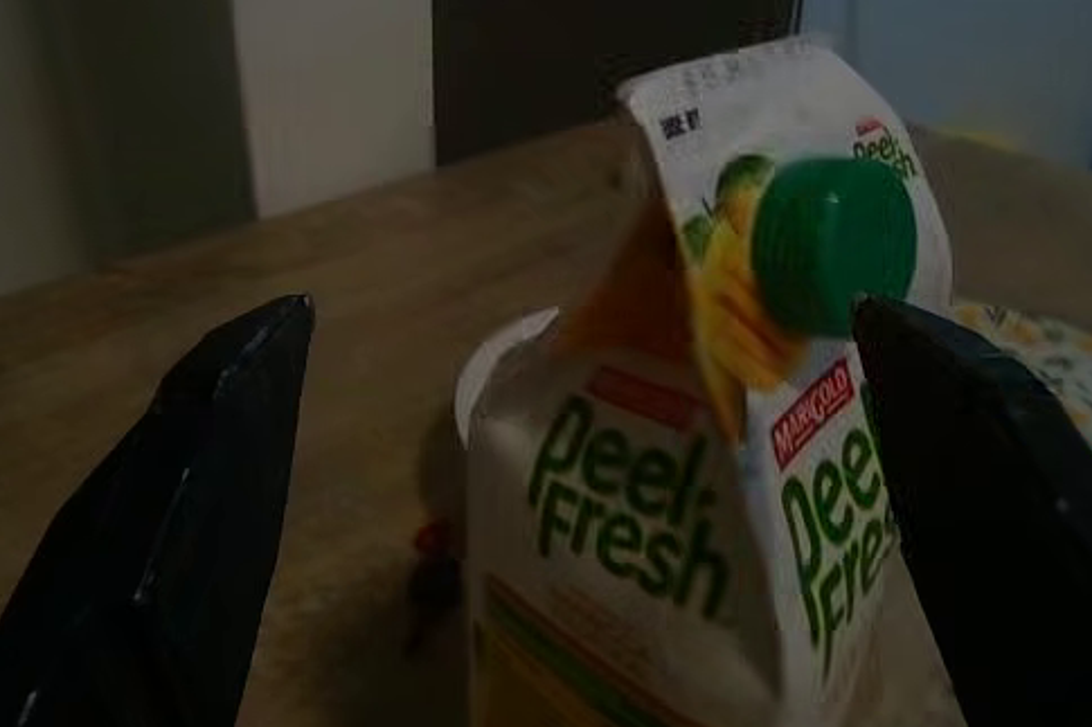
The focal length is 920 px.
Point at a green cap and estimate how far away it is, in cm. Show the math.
Location: (834, 228)
Endpoints: (834, 158), (834, 336)
Span in the image = 336 - 158 = 178 px
Real span ≈ 2.5 cm
Distance = focal length · real span / span in the image = 920 · 2.5 / 178 = 12.9 cm
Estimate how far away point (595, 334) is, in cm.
14.7
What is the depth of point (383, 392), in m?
0.43
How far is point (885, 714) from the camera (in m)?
0.28
